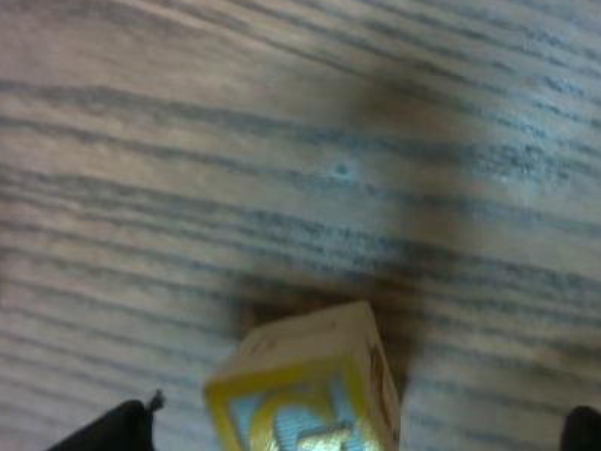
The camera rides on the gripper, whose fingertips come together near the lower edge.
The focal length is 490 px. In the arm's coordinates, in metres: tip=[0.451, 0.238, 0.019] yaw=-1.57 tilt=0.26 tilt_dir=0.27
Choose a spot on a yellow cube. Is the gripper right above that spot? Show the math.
Yellow cube: pixel (302, 398)
Spot straight below the gripper: (369, 430)
Error right in the picture ≈ -0.011 m
Error up in the picture ≈ 0.010 m
Picture right, in the arm's axes = (cos(yaw), sin(yaw)) = (cos(-1.57), sin(-1.57)) = (0.001, -1.000)
Picture up, in the arm's axes = (-sin(yaw), cos(yaw)) = (1.000, 0.001)
Move = error right · picture right + error up · picture up = -0.011 · (0.001, -1.000) + 0.010 · (1.000, 0.001) = (0.010, 0.011) m
New position = tip + move = (0.451, 0.238) + (0.010, 0.011) = (0.461, 0.249) m
Distance to move = √(0.010² + 0.011²) = 0.015 m
Lined up (within 0.02 m)? 0.015 < 0.02, so yes
